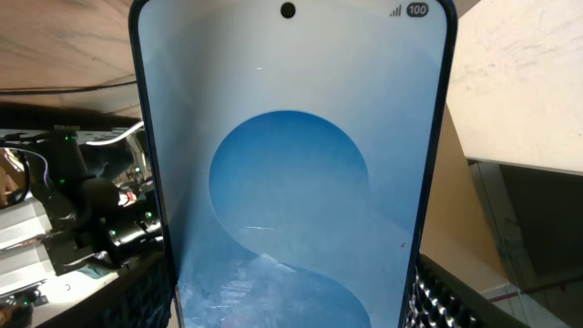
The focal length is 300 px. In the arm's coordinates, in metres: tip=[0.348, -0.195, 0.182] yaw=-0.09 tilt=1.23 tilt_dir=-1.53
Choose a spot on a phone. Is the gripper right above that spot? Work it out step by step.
Phone: at (294, 87)
Where the gripper would land: (290, 269)
Gap right in the picture ≈ 0.020 m
Gap up in the picture ≈ 0.018 m
Picture right, in the arm's axes = (cos(yaw), sin(yaw)) = (cos(-0.09), sin(-0.09)) = (0.996, -0.090)
Picture up, in the arm's axes = (-sin(yaw), cos(yaw)) = (0.090, 0.996)
Move = gap right × picture right + gap up × picture up = 0.020 × (0.996, -0.090) + 0.018 × (0.090, 0.996) = (0.022, 0.016) m
New position = tip + move = (0.348, -0.195) + (0.022, 0.016) = (0.370, -0.179) m
Length of the move = √(0.022² + 0.016²) = 0.027 m
Lined up (within 0.02 m)? 0.027 ≥ 0.02, so no
